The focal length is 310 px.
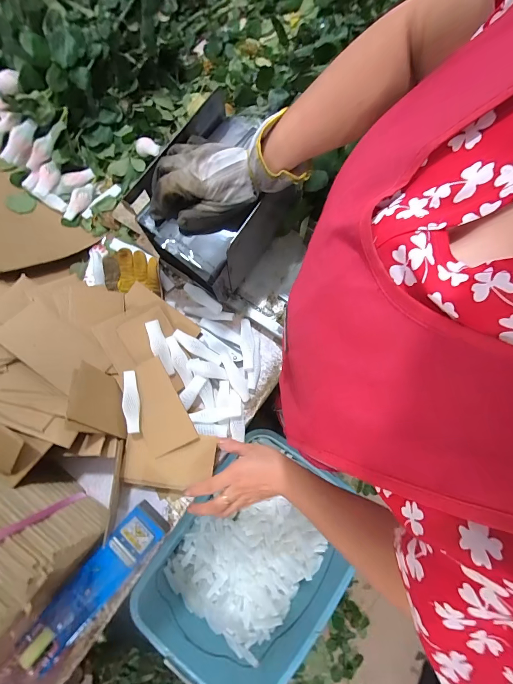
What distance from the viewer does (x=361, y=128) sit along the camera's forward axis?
13.79 inches

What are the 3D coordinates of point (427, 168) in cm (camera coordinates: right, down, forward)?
(9.9, -10.0, 18.3)

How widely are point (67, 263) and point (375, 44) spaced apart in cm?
53.0

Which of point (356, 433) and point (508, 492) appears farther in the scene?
point (356, 433)

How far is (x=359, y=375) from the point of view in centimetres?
19.3

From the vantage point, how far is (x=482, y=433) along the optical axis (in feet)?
0.46

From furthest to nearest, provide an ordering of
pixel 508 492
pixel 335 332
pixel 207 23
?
1. pixel 207 23
2. pixel 335 332
3. pixel 508 492

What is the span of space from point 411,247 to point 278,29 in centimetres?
69.4

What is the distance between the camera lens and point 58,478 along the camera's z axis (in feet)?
1.53

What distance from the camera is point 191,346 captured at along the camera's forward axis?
508 mm

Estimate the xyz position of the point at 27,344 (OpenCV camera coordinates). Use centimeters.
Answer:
(-32.1, 0.4, 42.4)

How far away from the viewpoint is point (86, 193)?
1.895 feet

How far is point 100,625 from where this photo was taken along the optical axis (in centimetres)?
46.8

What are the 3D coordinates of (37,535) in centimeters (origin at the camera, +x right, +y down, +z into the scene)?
(-26.1, 23.1, 35.9)

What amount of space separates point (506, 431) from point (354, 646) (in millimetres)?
1617

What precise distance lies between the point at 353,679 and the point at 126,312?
1.66m

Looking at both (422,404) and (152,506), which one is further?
(152,506)

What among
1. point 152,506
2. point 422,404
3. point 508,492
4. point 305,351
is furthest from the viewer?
point 152,506

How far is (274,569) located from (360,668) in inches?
27.58

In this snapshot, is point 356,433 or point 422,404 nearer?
point 422,404

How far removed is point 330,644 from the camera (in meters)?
1.23

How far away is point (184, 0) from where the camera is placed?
0.61m

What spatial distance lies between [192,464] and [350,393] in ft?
1.15
